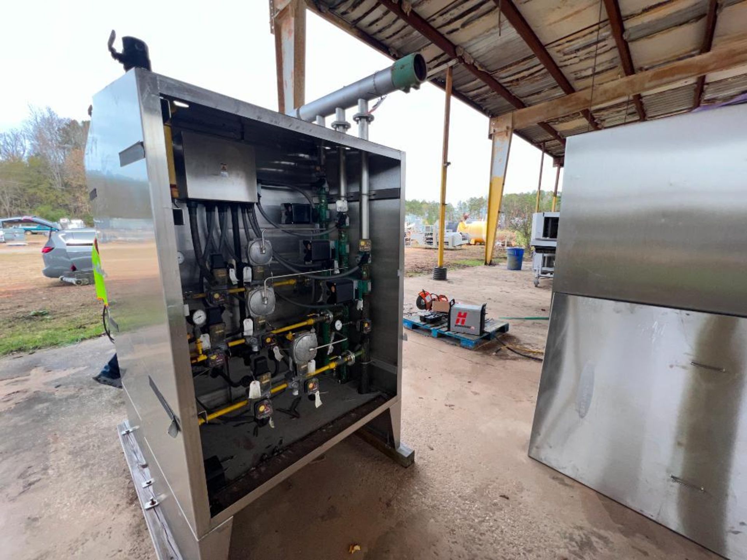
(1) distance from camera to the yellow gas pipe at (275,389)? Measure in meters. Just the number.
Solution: 2.024
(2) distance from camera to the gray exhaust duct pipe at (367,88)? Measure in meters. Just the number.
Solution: 2.094
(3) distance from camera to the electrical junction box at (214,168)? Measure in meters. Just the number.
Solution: 1.862
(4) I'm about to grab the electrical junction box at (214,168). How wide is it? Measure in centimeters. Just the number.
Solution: 45.8
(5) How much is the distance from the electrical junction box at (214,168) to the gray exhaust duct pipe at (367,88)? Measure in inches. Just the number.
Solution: 38.6
